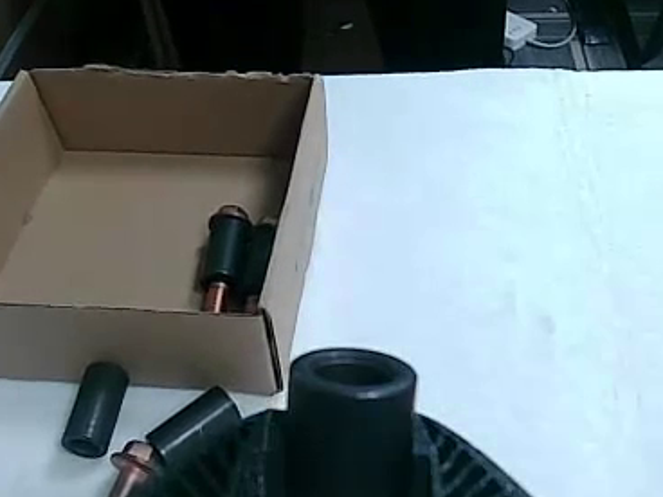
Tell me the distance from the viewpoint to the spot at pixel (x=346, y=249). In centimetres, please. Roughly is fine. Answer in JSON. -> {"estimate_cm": 38}
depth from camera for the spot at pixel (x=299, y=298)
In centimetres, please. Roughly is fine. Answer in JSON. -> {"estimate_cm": 36}
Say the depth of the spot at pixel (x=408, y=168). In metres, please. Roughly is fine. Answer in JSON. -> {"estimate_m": 0.42}
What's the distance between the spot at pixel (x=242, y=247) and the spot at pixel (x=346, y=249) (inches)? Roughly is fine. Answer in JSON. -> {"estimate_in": 2}
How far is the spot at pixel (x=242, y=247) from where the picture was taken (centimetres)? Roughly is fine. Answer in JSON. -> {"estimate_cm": 37}
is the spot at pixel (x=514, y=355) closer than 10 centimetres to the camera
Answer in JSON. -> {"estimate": false}
